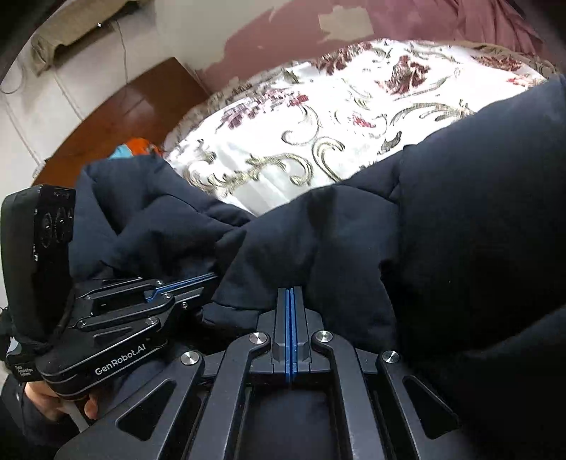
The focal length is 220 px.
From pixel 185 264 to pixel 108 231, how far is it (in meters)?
0.102

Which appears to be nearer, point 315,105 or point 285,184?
point 285,184

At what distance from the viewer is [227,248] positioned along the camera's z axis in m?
0.133

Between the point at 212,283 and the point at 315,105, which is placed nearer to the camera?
the point at 212,283

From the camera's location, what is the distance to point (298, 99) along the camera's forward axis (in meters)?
0.220

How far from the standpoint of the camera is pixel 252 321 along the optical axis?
4.28 inches

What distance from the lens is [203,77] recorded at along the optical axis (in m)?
1.021

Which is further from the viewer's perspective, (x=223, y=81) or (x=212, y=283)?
(x=223, y=81)

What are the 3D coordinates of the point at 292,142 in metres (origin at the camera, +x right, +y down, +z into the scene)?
(0.007, -0.089, 0.184)

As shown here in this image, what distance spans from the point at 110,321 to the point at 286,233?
11.8 cm

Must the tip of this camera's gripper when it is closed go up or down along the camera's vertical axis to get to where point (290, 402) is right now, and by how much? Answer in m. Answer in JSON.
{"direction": "down", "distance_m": 0.019}

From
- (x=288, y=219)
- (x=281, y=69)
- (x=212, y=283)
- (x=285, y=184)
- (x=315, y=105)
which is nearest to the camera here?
(x=288, y=219)

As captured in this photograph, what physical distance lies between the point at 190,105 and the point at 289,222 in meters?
1.367

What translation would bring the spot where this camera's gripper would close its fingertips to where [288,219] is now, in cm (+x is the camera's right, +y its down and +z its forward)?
(0.1, -4.8, -1.5)

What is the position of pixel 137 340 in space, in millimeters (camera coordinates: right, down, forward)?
(-82, 56, 91)

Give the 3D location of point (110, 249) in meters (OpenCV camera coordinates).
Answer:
(-0.152, 0.007, 0.144)

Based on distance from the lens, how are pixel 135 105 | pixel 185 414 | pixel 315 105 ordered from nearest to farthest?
pixel 185 414 < pixel 315 105 < pixel 135 105

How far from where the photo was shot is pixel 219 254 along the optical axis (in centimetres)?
13.9

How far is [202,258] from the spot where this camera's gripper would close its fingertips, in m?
0.070

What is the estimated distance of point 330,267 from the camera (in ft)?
0.309

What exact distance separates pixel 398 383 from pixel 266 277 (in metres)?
0.083

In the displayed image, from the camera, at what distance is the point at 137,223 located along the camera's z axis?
151mm

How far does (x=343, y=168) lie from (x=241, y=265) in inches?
4.20

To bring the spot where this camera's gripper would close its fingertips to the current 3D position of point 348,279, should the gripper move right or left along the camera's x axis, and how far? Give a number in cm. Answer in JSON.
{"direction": "right", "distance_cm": 2.5}

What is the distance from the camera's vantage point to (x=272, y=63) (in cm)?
79.9

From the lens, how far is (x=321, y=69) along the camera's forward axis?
42.3 cm

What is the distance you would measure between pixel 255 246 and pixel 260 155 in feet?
0.371
